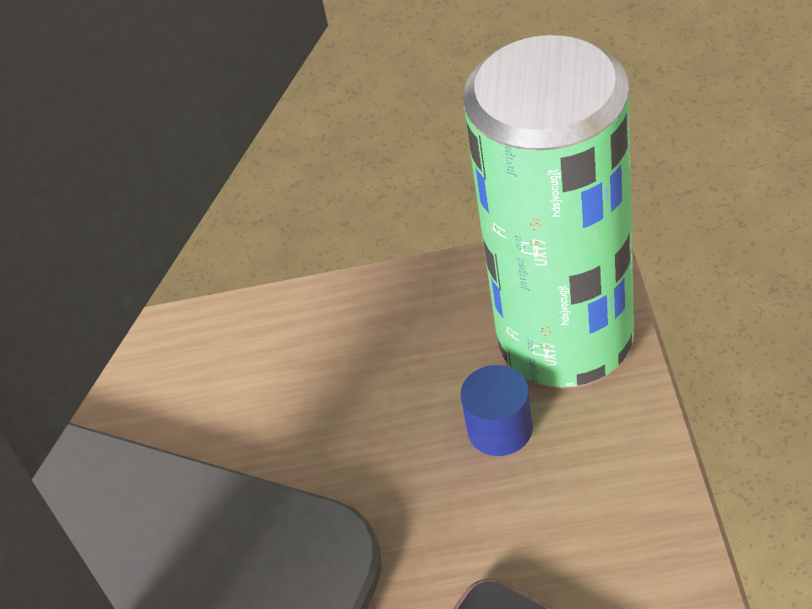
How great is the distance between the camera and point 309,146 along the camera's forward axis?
1.978 metres

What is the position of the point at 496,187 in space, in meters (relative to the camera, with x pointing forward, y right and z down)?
(0.447, 0.030, -0.038)

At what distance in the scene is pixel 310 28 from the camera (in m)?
0.520

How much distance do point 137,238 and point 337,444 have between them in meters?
0.127

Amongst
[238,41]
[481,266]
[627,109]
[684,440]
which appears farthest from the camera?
[481,266]

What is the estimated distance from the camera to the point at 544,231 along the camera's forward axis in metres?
0.452

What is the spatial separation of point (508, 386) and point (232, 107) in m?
0.141

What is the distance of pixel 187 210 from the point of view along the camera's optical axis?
464 mm

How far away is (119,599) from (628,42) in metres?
1.677

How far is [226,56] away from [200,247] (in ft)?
4.691

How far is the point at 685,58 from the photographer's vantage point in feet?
6.513

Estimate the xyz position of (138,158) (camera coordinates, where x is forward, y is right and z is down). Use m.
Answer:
(0.429, -0.084, -0.046)

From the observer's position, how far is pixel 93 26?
393 mm

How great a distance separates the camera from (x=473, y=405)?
19.52 inches

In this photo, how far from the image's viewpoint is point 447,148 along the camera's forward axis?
1935mm

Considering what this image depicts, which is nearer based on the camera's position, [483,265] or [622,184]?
[622,184]

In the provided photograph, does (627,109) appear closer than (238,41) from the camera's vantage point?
Yes
